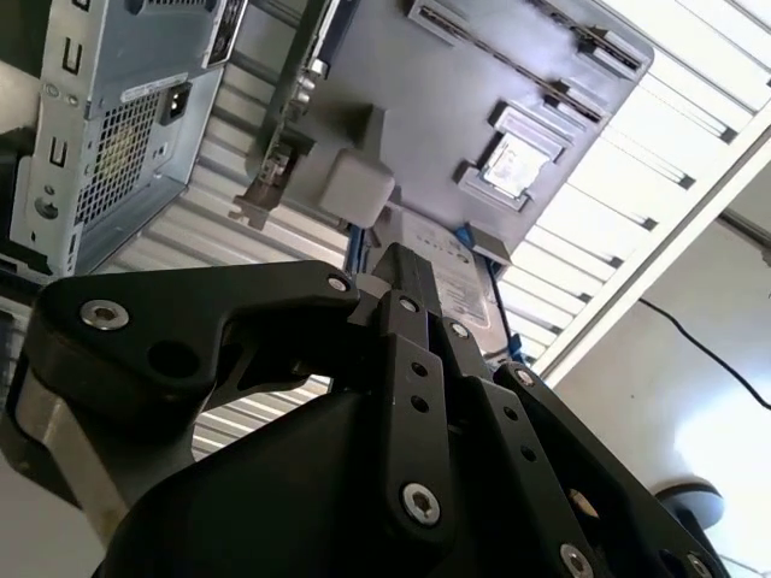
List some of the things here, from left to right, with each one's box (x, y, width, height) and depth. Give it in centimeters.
metal computer case: [10, 0, 237, 281]; 19.6 cm
blue cable: [343, 225, 22, 51]; 27.9 cm

